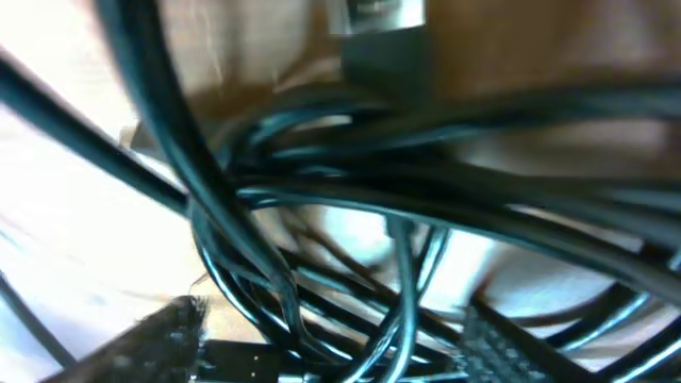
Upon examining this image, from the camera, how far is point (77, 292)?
0.18 m

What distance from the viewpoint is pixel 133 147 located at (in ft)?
0.30

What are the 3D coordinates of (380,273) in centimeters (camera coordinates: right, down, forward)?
(1.2, 2.4, 9.9)

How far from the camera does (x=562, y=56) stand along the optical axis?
0.06 meters

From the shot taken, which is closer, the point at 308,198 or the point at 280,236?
the point at 308,198

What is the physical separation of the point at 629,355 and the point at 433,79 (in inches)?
3.68

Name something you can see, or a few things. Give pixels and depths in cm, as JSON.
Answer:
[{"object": "plug", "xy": [385, 38], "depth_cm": 6.0}]

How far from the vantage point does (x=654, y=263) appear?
69 mm

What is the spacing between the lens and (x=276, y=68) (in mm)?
69

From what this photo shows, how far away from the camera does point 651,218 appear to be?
0.06m

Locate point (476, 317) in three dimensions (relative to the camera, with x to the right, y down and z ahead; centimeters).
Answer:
(3.5, 3.2, 8.5)

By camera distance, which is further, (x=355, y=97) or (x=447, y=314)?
(x=447, y=314)

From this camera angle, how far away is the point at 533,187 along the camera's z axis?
2.64 inches

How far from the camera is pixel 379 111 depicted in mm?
66

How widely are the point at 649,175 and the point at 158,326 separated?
10.2 cm

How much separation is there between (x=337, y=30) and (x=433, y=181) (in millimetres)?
34

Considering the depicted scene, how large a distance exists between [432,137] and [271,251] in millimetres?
50

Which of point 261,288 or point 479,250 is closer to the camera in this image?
point 479,250
